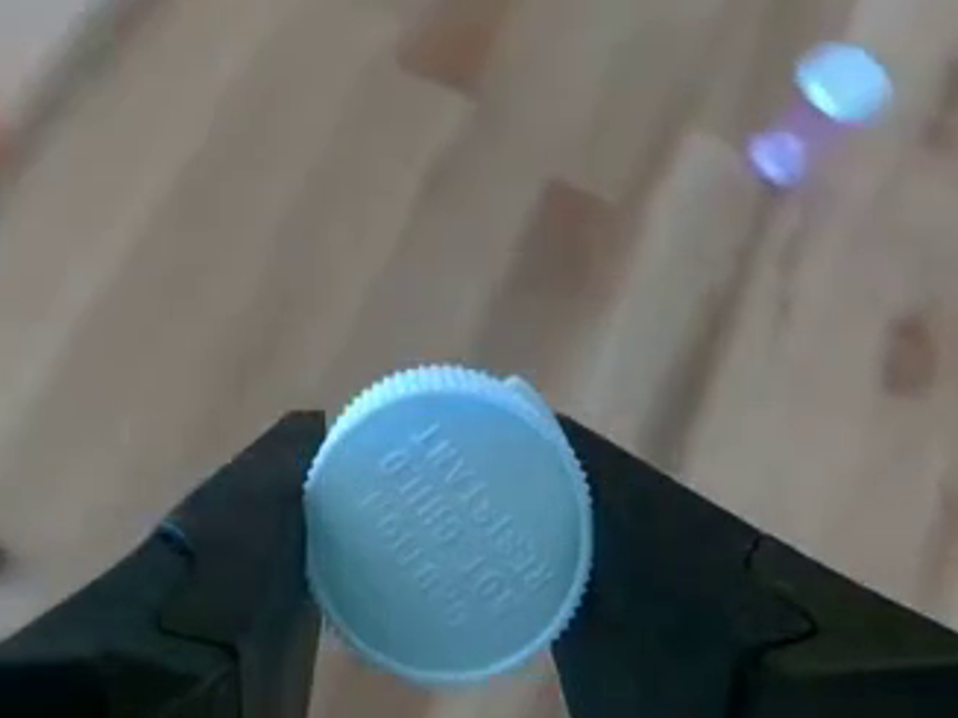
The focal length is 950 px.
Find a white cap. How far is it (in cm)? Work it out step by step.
Location: (443, 528)
Edge pixels: (448, 364), (448, 684)
Size in the image = 684 - 364 = 320 px
Actual size ≈ 2.8 cm
Depth = focal length * actual size / size in the image = 950 * 2.8 / 320 = 8.3 cm
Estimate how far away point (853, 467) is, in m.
0.344
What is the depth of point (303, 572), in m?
0.081
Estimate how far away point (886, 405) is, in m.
0.352
